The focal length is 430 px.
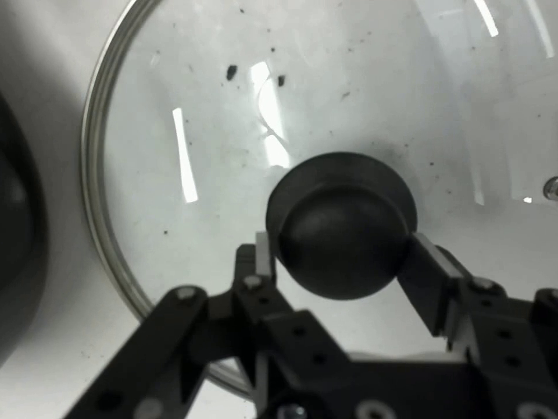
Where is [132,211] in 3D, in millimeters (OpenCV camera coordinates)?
(-79, 1, 224)

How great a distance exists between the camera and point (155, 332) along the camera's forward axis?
0.102 m

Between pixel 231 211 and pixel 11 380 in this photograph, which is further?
pixel 11 380

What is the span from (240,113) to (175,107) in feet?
0.104

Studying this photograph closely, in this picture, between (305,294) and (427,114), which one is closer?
(427,114)

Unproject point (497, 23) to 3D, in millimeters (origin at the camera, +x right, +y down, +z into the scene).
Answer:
(90, -77, 181)

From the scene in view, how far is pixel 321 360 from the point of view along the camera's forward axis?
8.9 centimetres

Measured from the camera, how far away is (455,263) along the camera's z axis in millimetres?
147

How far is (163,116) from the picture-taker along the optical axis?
0.206m

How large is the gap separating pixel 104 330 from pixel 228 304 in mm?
166

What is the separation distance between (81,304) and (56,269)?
0.025m

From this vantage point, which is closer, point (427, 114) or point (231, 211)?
point (427, 114)

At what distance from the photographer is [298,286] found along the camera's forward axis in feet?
0.739

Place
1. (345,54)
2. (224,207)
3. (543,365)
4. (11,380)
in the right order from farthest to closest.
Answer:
1. (11,380)
2. (224,207)
3. (345,54)
4. (543,365)

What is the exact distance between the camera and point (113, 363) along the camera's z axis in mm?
92

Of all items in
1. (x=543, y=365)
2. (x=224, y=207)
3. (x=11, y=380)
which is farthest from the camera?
(x=11, y=380)

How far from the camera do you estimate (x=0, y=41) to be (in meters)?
0.201

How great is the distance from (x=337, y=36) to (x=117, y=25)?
3.93 inches

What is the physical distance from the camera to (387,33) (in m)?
0.185

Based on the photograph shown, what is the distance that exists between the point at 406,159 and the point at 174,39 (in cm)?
12.0

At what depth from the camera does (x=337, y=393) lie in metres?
0.078

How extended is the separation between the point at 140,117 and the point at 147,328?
13.2 cm

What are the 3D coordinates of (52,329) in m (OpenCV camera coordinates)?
(-0.140, 0.074, 0.258)
